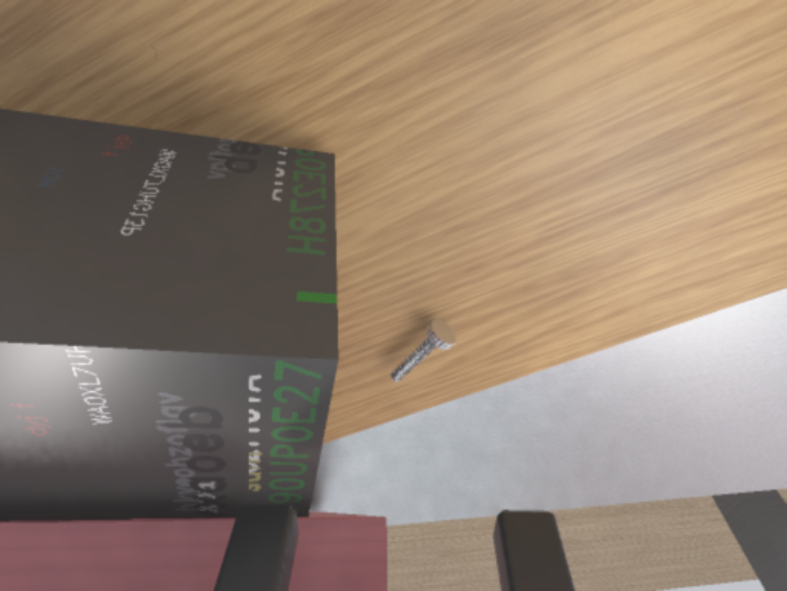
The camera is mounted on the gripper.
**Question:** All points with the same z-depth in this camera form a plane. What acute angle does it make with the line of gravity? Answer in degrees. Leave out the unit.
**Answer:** 46

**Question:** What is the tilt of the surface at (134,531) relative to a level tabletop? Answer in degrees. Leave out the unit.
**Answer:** 66

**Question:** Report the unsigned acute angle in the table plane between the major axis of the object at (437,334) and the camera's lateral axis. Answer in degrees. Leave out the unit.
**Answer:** 54

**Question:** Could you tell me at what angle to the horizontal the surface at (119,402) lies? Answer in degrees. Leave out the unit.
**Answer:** 0

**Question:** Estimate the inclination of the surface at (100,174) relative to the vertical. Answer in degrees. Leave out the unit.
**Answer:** 0

